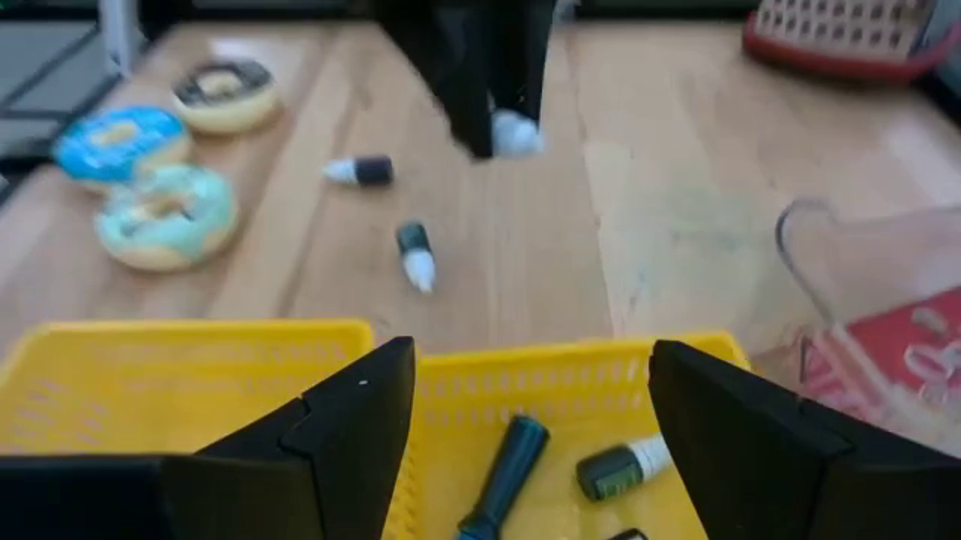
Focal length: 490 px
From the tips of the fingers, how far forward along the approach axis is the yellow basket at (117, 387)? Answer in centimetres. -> 10.4 centimetres
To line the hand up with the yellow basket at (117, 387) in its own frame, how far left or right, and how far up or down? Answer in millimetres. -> Left: 189 millimetres and down: 79 millimetres
